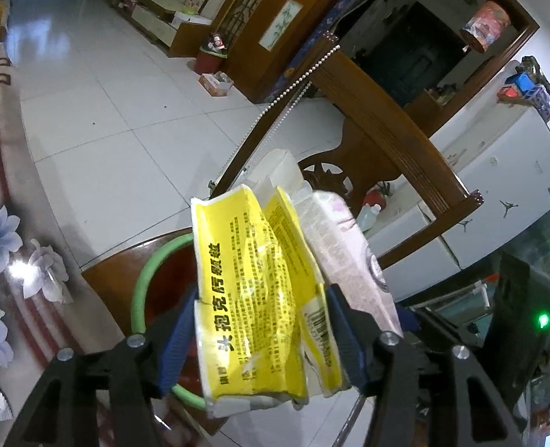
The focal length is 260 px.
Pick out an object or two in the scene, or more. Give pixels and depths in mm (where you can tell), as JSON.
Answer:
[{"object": "yellow packet", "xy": [253, 296], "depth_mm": 114}, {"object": "glossy tablecloth", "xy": [20, 265]}]

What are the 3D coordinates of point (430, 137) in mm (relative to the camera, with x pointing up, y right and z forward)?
(570, 1046, 1436)

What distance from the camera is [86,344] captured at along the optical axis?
14.5cm

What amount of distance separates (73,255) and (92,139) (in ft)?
2.14

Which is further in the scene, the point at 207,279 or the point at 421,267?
the point at 421,267

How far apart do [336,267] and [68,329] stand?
0.21m

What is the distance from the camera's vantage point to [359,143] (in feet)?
1.43

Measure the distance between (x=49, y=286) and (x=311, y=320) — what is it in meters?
0.20

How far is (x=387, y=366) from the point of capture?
6.5 cm

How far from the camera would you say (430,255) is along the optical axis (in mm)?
1226

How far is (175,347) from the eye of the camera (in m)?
0.08

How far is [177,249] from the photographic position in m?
0.31

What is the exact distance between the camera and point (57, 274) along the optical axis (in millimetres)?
160

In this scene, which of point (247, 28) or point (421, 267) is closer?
point (421, 267)

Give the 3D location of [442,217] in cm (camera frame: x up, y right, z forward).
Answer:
(1.2, 30.7, 40.3)

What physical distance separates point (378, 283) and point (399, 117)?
0.34m

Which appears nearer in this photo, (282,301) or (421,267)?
(282,301)

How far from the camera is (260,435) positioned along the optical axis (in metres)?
0.76
